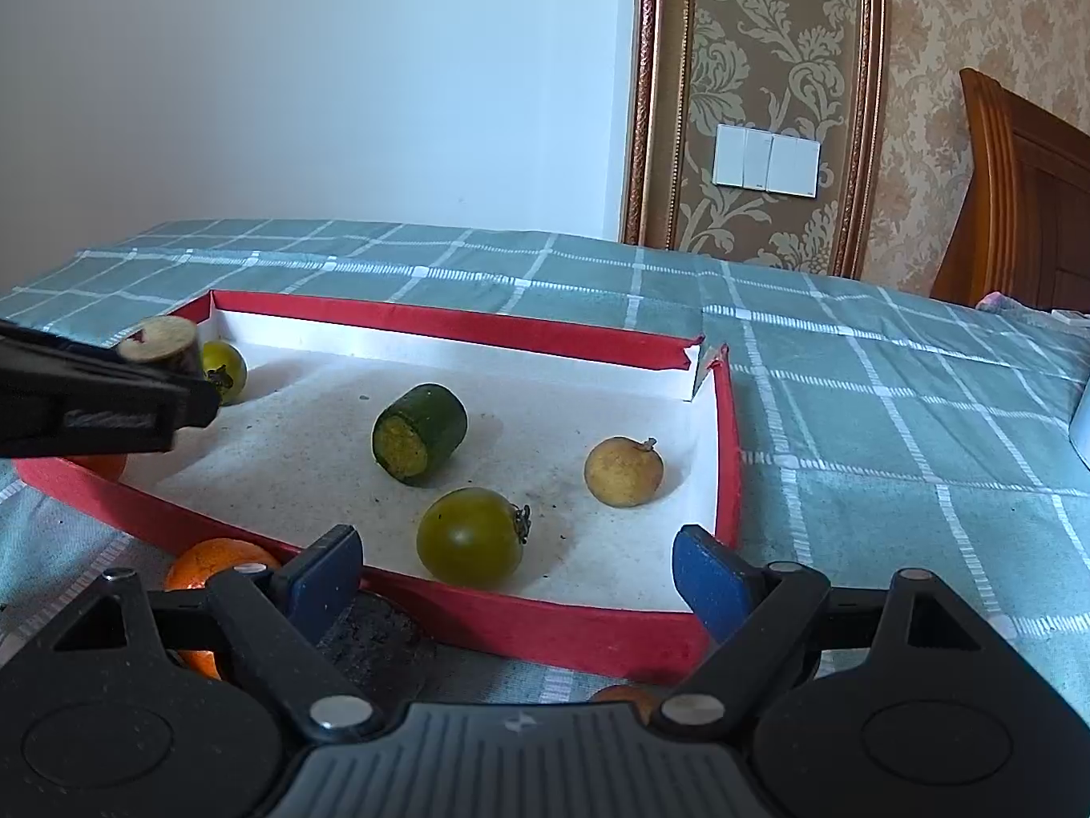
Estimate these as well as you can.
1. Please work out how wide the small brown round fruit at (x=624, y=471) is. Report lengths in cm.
3.0cm
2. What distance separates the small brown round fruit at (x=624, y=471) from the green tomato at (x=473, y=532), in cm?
7.0cm
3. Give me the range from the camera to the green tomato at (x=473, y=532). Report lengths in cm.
18.1cm
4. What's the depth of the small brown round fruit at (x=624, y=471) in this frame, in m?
0.223m
